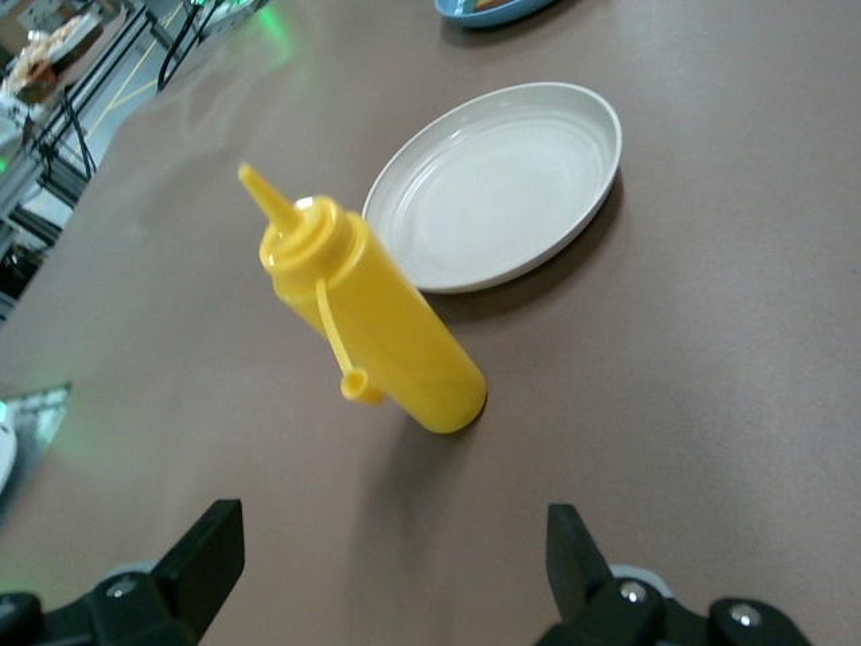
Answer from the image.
the cream plate near <495, 187> in-plane fingertip correction: 6.0cm to the right / 13.6cm up
the bottle near <373, 320> in-plane fingertip correction: 1.4cm to the left / 5.5cm up
forward reach from the gripper tips to the bottle near <373, 320>: 6.2cm
approach-axis distance from the gripper tips to the cream plate near <495, 187>: 24.4cm
